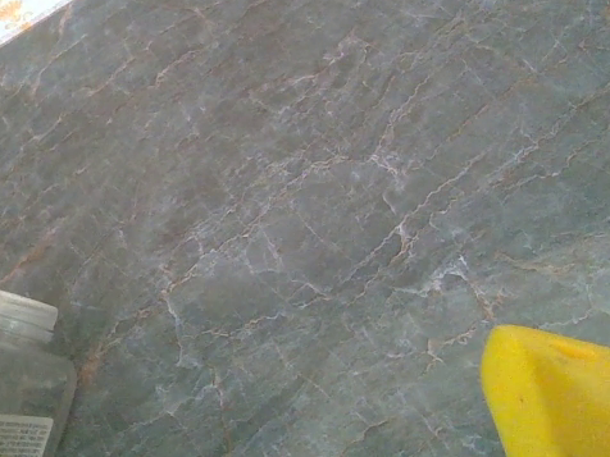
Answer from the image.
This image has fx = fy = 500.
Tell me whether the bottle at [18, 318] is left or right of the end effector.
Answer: left
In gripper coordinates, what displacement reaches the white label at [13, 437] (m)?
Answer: left: 0.109 metres; down: 0.160 metres; forward: 0.094 metres
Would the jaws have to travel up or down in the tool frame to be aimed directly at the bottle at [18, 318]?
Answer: down
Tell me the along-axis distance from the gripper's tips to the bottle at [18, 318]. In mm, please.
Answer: 139 millimetres
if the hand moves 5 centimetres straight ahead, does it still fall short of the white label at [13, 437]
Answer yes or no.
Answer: yes
